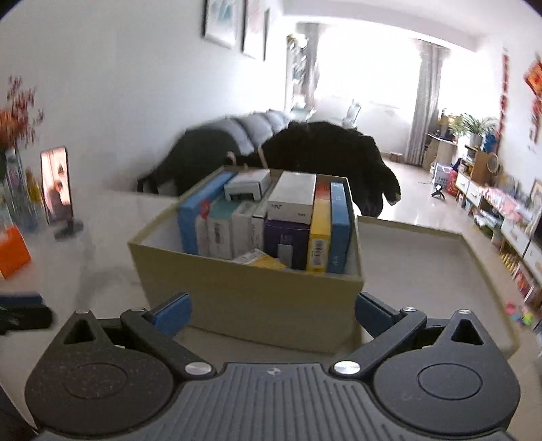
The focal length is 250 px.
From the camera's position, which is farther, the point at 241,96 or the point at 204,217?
the point at 241,96

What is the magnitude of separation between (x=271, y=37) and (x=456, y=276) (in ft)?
10.504

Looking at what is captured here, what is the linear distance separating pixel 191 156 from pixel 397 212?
2110mm

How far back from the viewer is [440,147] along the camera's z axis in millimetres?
3411

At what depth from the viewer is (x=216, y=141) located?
1194 mm

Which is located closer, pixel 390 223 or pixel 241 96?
pixel 390 223

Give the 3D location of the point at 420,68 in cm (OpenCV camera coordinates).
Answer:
(270.4, -304.3, 331.2)

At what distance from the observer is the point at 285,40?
2.983 meters

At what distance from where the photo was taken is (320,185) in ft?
1.514

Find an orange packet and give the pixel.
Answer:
[12, 253]

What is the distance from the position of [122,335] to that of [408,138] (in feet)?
16.889

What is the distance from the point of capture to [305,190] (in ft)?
1.294

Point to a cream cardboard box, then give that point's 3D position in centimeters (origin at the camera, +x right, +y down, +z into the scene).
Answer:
[250, 298], at (-2.2, 6.2, 24.2)

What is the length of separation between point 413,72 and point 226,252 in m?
5.061

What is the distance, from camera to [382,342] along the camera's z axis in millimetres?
66

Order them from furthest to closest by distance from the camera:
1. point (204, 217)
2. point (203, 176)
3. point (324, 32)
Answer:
point (324, 32), point (203, 176), point (204, 217)

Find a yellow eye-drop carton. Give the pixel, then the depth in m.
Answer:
[260,259], 0.340 m

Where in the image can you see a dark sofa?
(209, 149)

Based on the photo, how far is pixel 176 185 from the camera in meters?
1.395

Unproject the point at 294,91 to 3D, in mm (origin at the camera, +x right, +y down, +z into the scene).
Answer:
(369, -2400, 3773)

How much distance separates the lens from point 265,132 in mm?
2186
